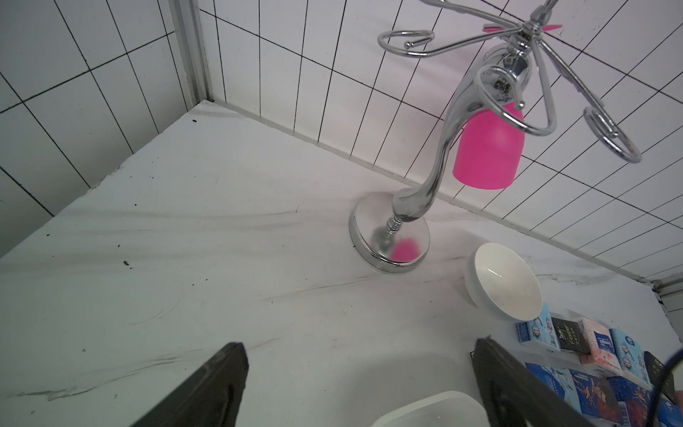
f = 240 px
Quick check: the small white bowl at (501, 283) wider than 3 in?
Yes
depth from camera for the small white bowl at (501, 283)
~16.2 in
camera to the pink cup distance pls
~11.5 in
